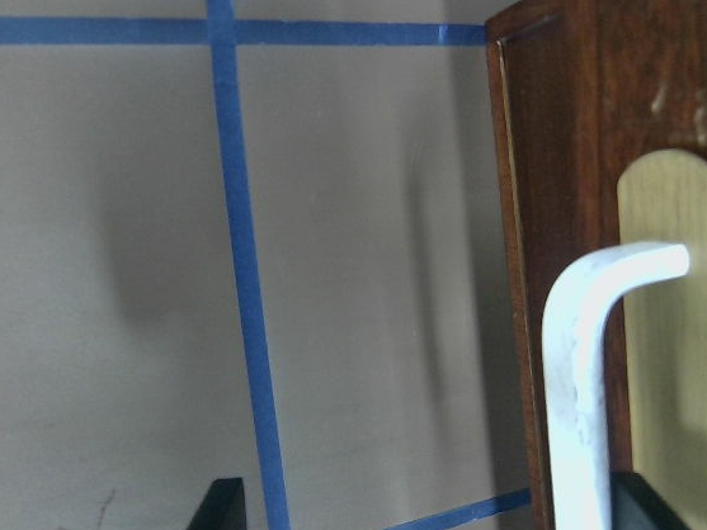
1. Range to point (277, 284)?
0.272 m.
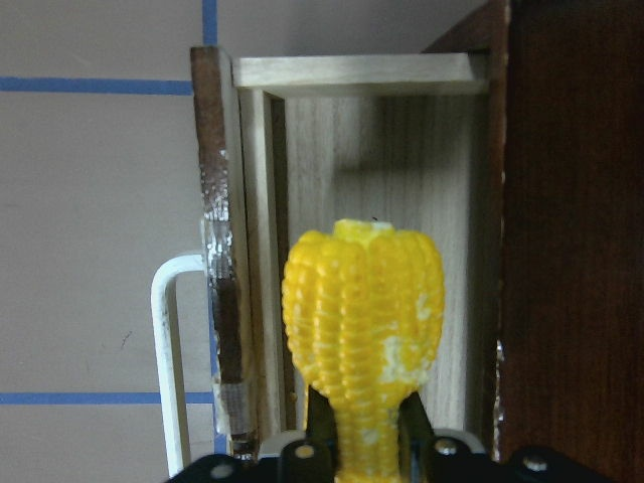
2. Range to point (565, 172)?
0.146 m.
